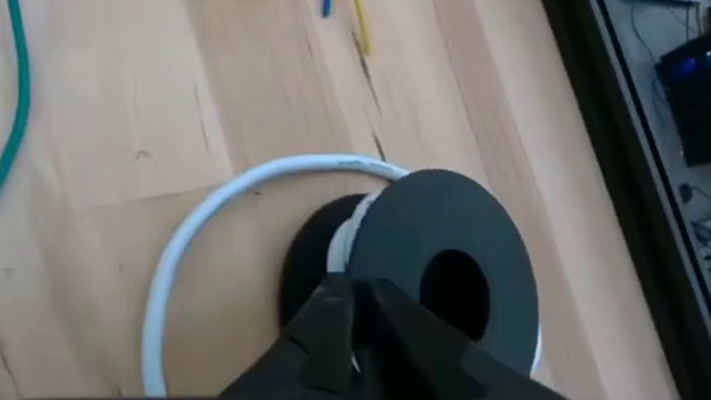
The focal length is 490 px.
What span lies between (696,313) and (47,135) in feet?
0.855

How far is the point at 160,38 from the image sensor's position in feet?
0.438

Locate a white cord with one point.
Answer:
(350,233)

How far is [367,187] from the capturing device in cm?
16.1

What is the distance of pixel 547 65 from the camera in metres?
0.238

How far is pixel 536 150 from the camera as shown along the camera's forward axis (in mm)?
218

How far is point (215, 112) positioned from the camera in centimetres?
13.8

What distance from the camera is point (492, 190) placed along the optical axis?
195 millimetres

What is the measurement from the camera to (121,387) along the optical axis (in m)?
0.108

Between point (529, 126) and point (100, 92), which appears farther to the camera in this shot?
point (529, 126)

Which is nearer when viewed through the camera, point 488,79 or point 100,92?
point 100,92

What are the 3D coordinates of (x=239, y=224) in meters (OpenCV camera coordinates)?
(-0.032, 0.007, 0.133)

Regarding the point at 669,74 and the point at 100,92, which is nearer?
the point at 100,92

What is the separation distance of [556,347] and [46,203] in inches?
7.14

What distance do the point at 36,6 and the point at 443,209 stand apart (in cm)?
11.5

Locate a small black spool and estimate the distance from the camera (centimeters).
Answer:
(449, 263), 12.9 centimeters

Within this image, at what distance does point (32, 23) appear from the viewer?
11.5 centimetres

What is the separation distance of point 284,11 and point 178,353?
0.364 feet

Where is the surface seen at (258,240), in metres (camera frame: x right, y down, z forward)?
(-0.027, 0.011, 0.135)
